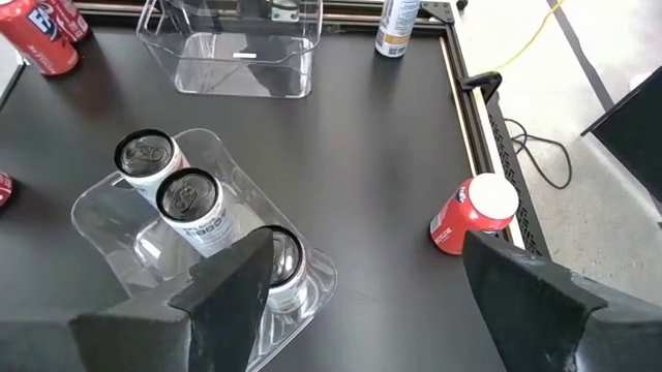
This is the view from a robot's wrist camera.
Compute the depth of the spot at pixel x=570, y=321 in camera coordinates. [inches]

2.5in

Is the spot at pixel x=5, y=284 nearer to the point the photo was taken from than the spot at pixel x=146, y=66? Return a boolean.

true

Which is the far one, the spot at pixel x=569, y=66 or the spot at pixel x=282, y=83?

the spot at pixel x=569, y=66

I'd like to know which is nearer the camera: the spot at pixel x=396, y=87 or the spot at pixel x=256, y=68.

the spot at pixel x=256, y=68

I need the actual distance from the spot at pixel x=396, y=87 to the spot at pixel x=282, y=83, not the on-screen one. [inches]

7.8in

